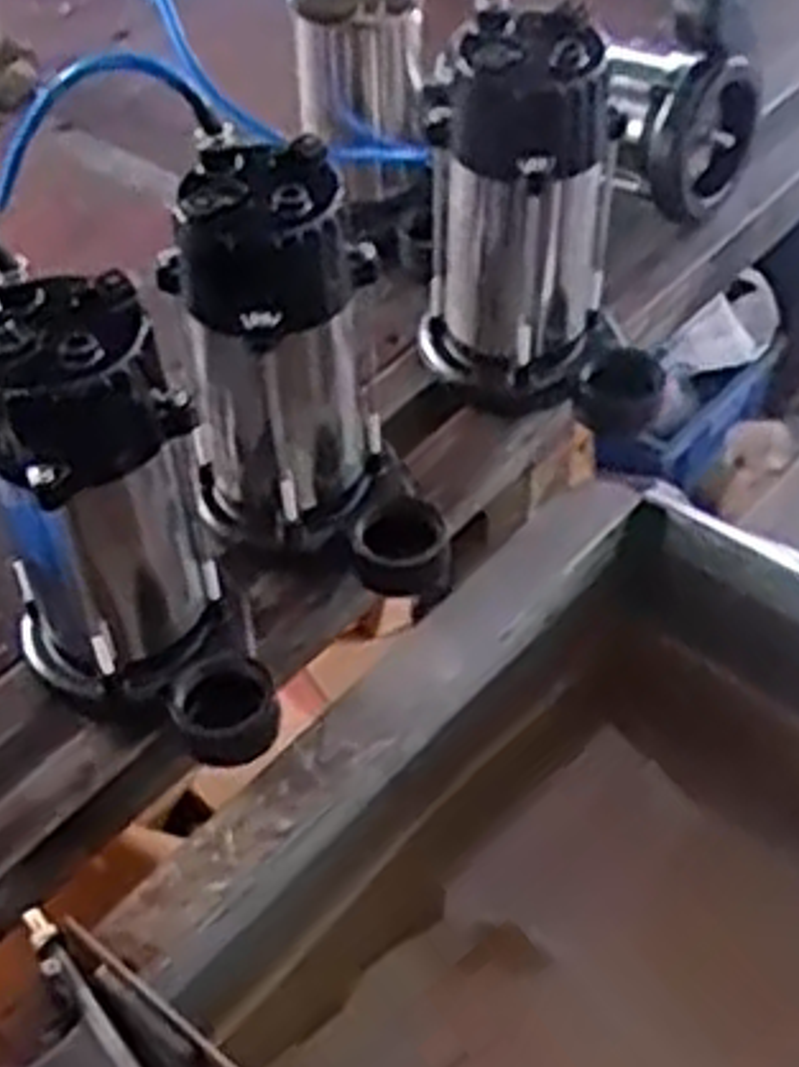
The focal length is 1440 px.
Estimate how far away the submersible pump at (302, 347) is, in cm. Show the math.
Opposite edges: (296, 136), (421, 615)
Real size: about 26.7 cm
Apparent size = sqrt((421 - 296)^2 + (615 - 136)^2) = 495 px
Depth = focal length * real size / apparent size = 1440 * 26.7 / 495 = 77.7 cm
